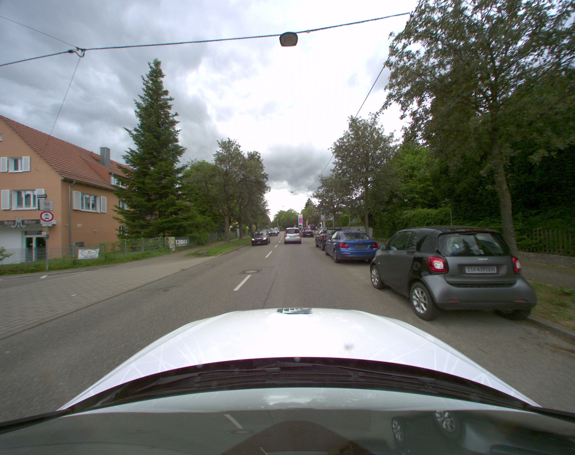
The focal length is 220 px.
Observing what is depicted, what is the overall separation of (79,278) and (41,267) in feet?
22.3

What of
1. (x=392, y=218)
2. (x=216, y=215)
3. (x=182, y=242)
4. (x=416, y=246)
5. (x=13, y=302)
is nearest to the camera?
(x=416, y=246)

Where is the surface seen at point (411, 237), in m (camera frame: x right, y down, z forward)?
(2.29, 0.22, 4.12)

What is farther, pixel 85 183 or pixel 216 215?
pixel 216 215

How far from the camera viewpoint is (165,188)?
63.1ft

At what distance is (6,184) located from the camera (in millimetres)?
17822

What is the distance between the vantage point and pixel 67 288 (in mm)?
6705

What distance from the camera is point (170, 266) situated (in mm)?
10206

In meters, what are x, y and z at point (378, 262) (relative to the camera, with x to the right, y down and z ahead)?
(2.13, 0.88, 5.25)

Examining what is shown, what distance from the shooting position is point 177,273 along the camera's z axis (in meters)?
8.69

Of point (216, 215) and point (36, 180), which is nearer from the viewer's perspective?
point (36, 180)

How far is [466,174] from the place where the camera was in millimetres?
9306

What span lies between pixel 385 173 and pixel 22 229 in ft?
94.5

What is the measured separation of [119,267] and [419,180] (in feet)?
67.0

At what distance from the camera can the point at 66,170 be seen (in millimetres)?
18862

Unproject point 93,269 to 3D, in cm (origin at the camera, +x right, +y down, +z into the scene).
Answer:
(-962, 209, 1047)

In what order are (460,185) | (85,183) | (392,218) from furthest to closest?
(85,183)
(392,218)
(460,185)

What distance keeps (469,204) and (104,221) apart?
29.5m

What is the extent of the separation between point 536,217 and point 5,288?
1788 centimetres

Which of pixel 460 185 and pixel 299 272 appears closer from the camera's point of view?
pixel 299 272

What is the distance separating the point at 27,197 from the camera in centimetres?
1819

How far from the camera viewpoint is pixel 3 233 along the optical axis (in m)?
17.7

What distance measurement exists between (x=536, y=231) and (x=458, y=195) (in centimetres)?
300
